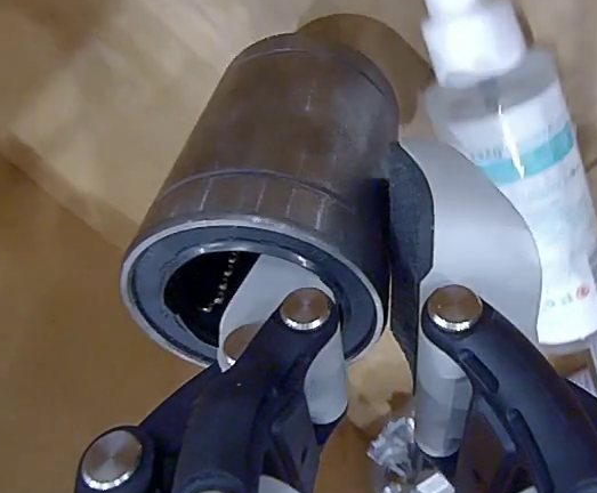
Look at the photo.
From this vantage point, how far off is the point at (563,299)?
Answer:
161 mm
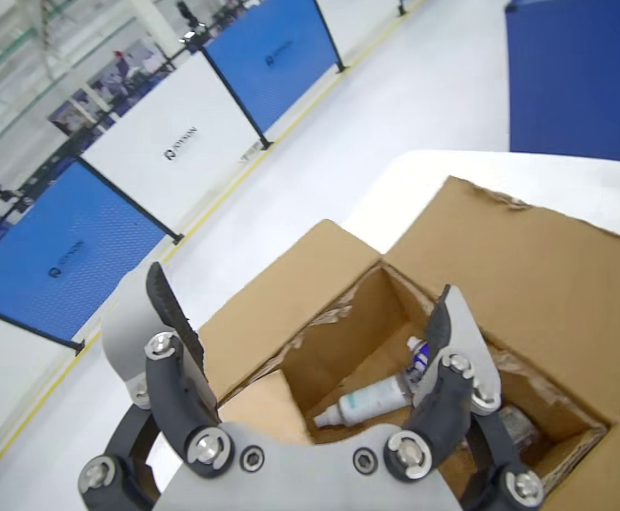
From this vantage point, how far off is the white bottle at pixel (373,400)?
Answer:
334 mm
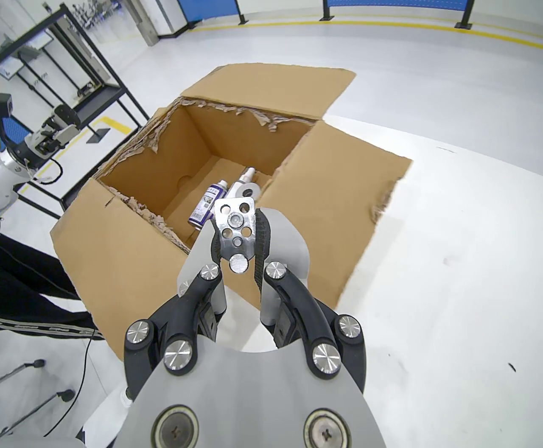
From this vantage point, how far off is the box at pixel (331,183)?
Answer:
228 mm
